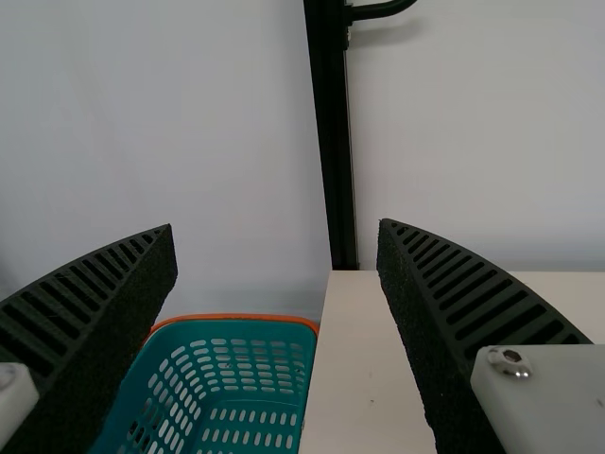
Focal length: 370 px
larger camera distance the spot at pixel (508,285) or the spot at pixel (347,277):
spot at pixel (347,277)
the spot at pixel (564,248) camera distance (cm):
57.2
sensor-to-spot at pixel (211,192) distance (cm):
61.5
sensor-to-spot at pixel (451,167) distance (cm):
53.8
measured depth of the spot at pixel (31,14) (cm):
50.2
